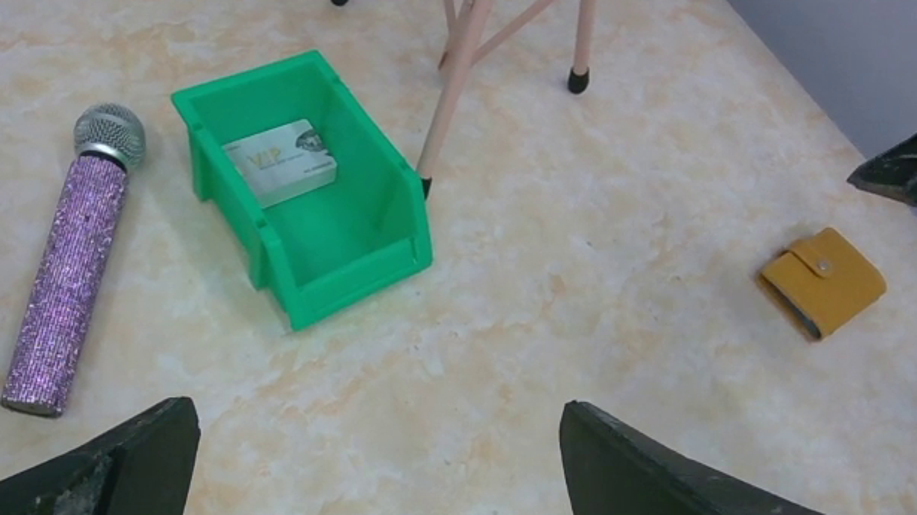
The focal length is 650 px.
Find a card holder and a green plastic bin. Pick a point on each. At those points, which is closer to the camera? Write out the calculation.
Card holder: at (820, 282), depth ~ 56.0 cm
Green plastic bin: at (334, 244), depth ~ 50.3 cm
Depths: 50.3 < 56.0
Closer to the camera: green plastic bin
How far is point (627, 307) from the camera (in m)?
0.531
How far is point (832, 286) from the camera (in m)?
0.559
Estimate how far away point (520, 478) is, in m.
0.448
